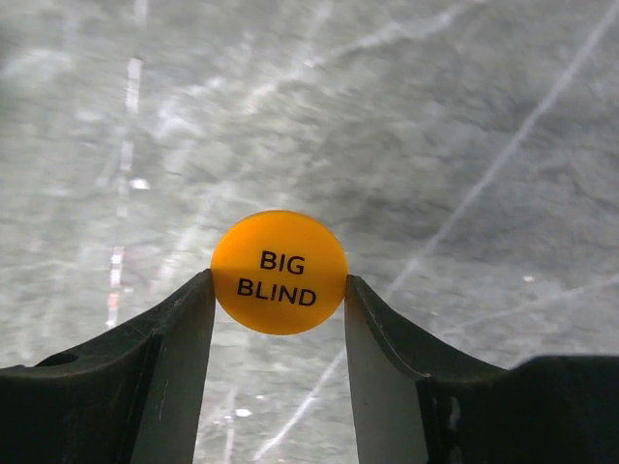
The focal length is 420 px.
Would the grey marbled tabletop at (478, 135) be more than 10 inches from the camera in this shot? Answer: No
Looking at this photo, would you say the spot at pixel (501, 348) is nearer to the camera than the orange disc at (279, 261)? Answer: No
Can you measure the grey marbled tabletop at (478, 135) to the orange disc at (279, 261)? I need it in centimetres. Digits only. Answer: 11.7
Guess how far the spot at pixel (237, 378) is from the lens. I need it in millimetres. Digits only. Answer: 239
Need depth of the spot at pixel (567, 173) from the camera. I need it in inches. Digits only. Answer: 7.7
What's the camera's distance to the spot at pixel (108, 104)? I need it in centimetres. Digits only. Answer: 20.7
